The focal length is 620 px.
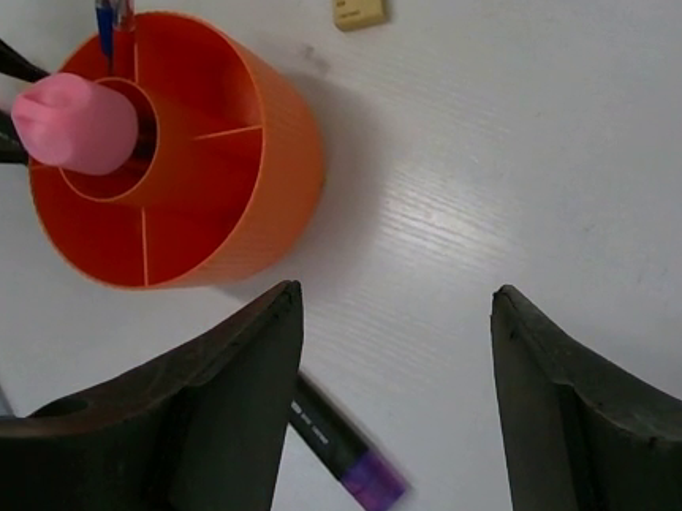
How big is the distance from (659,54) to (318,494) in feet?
1.09

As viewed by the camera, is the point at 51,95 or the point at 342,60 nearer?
the point at 51,95

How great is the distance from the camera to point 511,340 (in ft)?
0.37

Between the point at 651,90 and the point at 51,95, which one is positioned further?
the point at 651,90

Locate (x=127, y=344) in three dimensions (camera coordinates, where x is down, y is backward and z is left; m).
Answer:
(0.060, -0.454, 0.146)

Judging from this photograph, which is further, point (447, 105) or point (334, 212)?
point (334, 212)

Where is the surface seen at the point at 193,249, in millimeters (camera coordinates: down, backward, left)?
(-4, -365, 82)

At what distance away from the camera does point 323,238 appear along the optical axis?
40.0cm

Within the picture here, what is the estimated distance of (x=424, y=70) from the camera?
37.7 centimetres

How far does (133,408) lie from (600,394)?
0.06m

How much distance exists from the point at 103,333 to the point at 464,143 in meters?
0.28

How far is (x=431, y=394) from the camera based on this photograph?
1.216ft

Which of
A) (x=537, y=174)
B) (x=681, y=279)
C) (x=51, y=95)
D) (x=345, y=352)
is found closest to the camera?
(x=51, y=95)

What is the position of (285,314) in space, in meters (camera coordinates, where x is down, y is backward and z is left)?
(0.012, -0.136, 0.011)

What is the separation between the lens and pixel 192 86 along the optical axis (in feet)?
1.27

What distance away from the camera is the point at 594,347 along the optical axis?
0.34 m

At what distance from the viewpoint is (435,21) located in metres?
0.38

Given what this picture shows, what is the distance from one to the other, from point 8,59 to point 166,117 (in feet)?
0.49

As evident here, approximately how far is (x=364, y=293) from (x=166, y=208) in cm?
12.7

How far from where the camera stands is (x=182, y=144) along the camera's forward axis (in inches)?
12.35

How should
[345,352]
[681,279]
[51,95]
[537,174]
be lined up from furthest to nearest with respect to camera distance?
[345,352] > [537,174] > [681,279] > [51,95]

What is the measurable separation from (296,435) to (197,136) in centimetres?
19.6

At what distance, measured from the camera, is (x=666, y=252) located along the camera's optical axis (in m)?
0.32
